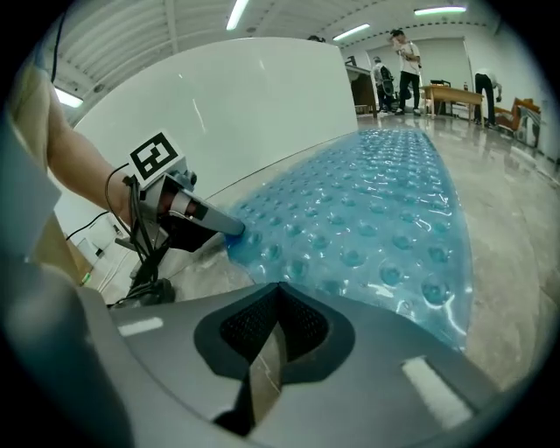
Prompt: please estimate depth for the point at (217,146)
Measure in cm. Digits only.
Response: 42.9

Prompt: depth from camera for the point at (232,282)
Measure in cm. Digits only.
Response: 15.9

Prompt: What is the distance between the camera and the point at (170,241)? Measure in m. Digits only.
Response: 0.172

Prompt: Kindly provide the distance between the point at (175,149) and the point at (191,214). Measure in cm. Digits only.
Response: 8.8

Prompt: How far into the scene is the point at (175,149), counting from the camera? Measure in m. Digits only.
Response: 0.132

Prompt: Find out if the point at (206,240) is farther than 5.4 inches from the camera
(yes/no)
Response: yes

